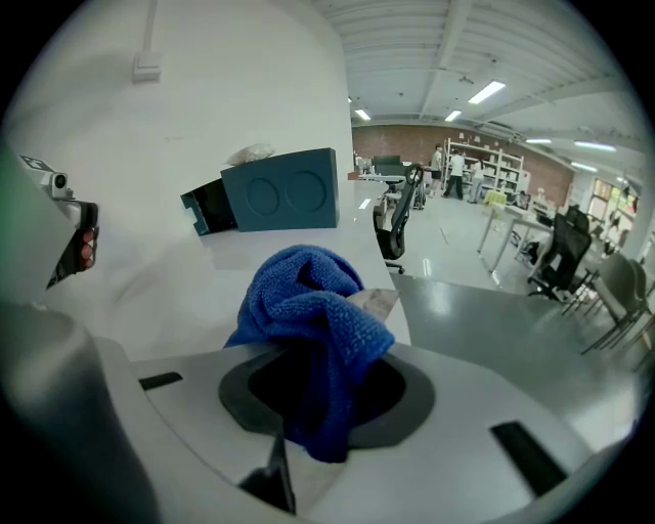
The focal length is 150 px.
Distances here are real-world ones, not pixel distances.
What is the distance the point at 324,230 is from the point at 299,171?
123 millimetres

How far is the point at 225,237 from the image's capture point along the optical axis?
1.105 ft

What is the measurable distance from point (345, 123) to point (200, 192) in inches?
69.55

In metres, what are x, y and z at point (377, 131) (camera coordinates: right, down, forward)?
(1.463, -3.999, 3.976)

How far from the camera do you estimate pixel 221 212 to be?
0.358 metres

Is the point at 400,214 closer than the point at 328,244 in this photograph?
No

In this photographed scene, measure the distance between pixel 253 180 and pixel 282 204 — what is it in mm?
78

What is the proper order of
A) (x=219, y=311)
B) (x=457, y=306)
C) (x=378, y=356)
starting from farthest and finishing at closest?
(x=457, y=306)
(x=219, y=311)
(x=378, y=356)

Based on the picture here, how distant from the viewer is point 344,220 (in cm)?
34.3

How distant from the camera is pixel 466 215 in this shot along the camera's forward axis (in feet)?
9.108

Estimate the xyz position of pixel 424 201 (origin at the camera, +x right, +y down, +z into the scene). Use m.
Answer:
(2.178, -1.335, 3.178)

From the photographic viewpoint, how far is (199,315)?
154mm

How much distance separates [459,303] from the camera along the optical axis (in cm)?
97.0

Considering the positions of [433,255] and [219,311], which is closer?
[219,311]

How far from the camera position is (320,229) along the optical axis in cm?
31.2

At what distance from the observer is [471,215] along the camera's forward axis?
275.1 centimetres

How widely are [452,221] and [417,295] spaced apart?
8.085 ft

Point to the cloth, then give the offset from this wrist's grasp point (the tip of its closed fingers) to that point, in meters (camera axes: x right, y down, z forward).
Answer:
(310,302), offset (-0.004, -0.029, -0.023)
